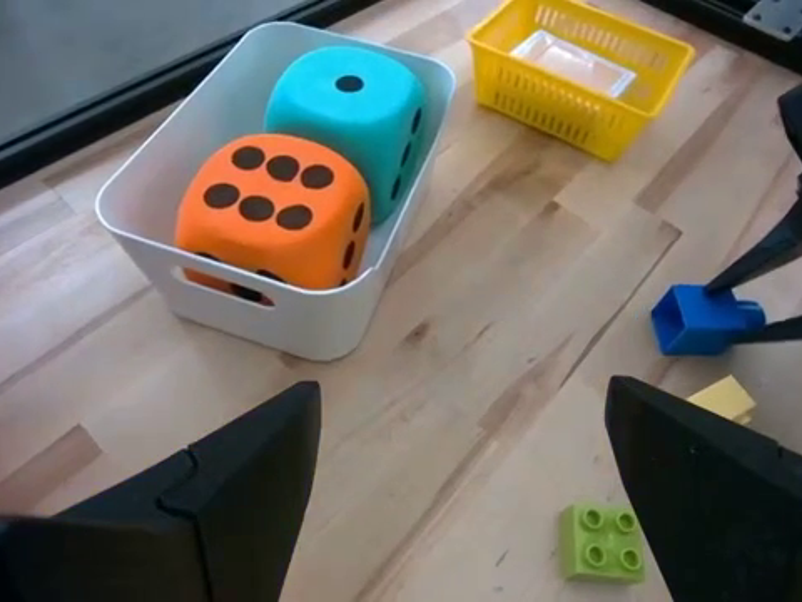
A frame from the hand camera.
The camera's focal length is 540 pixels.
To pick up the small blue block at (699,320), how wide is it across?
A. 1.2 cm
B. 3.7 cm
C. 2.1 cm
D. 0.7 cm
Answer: B.
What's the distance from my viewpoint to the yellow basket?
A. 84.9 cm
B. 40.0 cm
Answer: B.
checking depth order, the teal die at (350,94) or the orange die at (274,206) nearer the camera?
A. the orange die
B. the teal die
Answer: A.
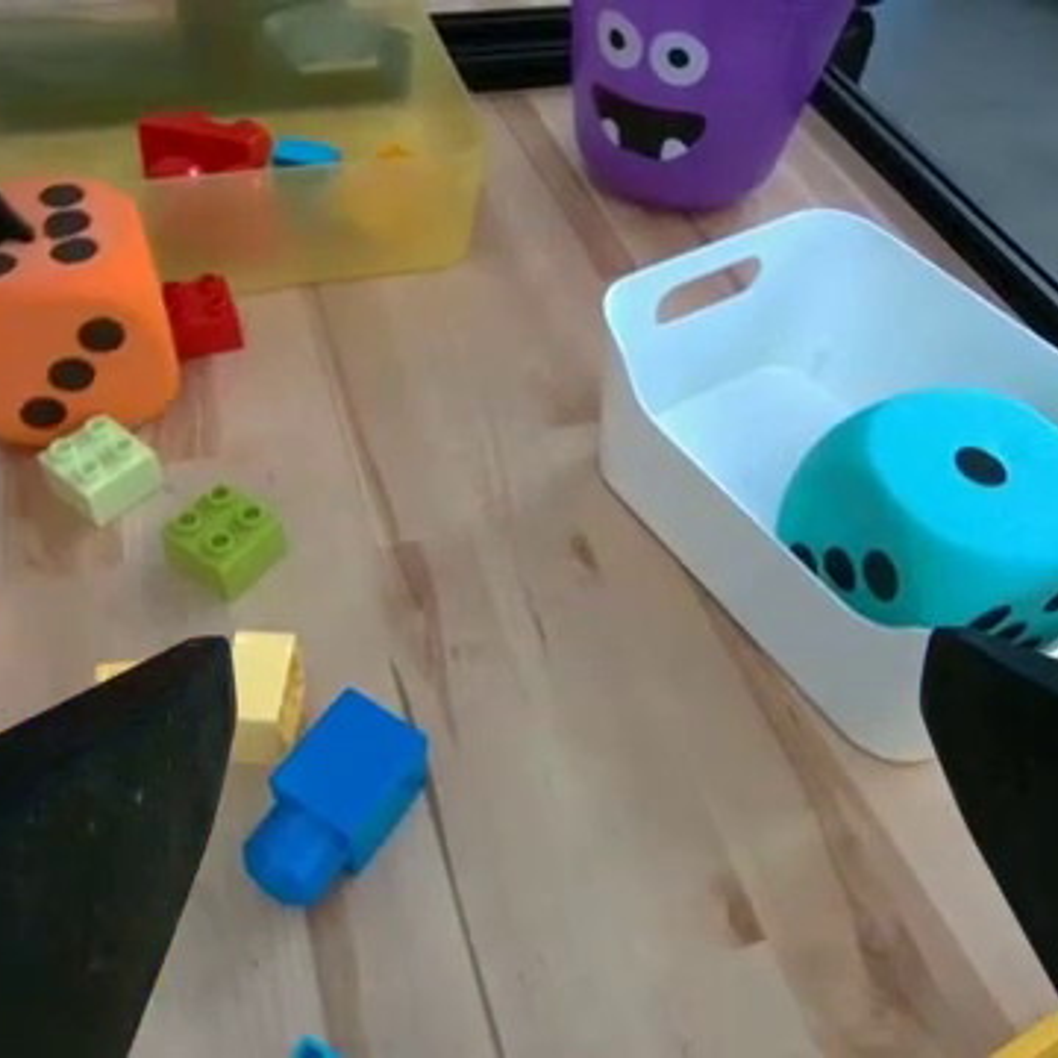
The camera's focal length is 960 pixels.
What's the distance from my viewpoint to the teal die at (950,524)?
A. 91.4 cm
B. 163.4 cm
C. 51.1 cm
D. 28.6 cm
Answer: D.
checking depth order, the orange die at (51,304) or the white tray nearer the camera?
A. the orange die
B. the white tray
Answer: A.
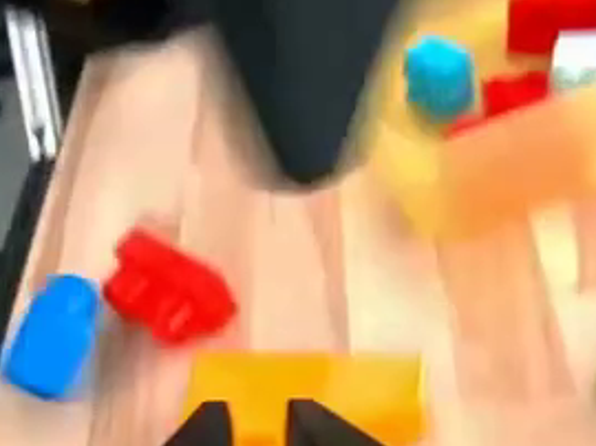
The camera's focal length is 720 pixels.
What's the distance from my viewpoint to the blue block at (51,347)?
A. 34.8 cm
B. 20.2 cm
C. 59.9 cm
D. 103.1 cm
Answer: A.
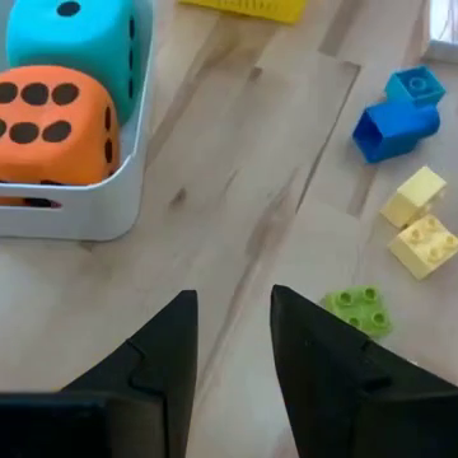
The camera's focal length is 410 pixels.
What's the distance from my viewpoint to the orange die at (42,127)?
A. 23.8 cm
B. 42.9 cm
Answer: A.
